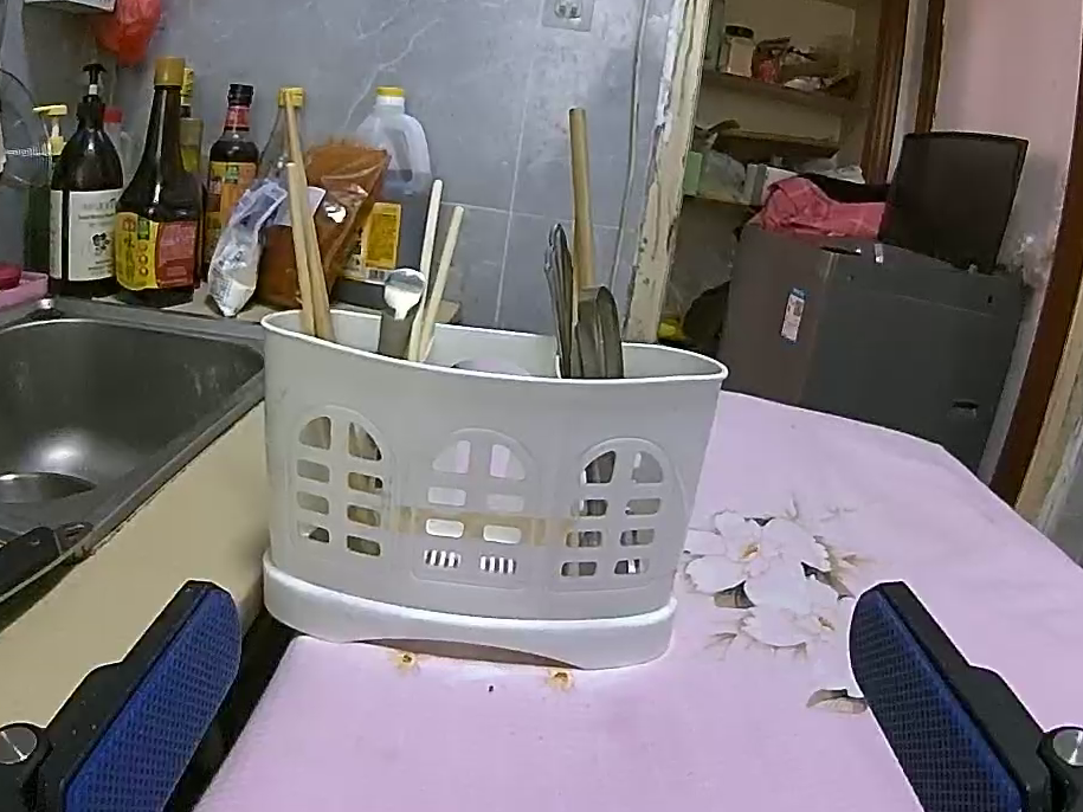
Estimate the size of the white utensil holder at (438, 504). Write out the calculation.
Physical size ≈ 17.3 cm
Opposite edges: (268, 467), (688, 514)
Size in the image = sqrt((688 - 268)^2 + (514 - 467)^2) = 423 px
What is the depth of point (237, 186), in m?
0.801
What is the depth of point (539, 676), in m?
0.284
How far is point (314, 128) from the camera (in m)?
0.844
